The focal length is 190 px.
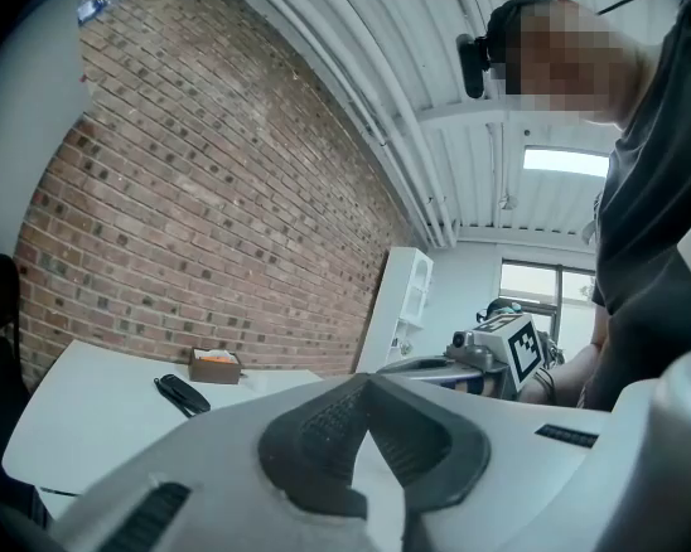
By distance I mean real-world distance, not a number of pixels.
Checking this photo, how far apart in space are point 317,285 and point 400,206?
1418 mm

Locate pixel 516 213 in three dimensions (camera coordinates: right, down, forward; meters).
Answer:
(2.275, -0.866, 1.924)

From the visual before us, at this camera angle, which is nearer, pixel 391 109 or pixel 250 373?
pixel 250 373

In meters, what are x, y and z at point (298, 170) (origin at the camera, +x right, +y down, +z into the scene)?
(-0.280, -0.606, 1.017)

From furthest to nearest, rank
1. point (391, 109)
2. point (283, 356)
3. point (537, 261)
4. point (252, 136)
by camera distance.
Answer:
point (537, 261) → point (391, 109) → point (283, 356) → point (252, 136)

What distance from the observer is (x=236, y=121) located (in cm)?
70.2

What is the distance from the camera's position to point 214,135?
0.65 metres

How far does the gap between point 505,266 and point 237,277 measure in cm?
330.8

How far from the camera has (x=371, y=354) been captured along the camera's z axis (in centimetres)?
157.5

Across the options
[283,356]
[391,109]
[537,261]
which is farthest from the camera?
[537,261]

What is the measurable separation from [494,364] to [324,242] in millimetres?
1180

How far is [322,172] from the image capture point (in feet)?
3.76

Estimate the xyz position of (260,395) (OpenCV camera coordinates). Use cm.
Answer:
(-36.5, 49.4, 69.4)

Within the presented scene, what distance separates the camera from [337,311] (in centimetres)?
142.0

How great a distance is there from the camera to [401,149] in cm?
134.9

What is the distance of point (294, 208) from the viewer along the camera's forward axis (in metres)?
1.04

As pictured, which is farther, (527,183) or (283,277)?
(527,183)

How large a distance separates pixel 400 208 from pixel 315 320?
5.111 ft

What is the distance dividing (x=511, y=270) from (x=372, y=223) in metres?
2.39

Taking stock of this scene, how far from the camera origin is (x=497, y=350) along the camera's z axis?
15.1 centimetres

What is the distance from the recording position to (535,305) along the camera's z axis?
1921 millimetres

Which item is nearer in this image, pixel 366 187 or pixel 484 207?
pixel 366 187

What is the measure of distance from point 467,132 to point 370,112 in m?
0.94
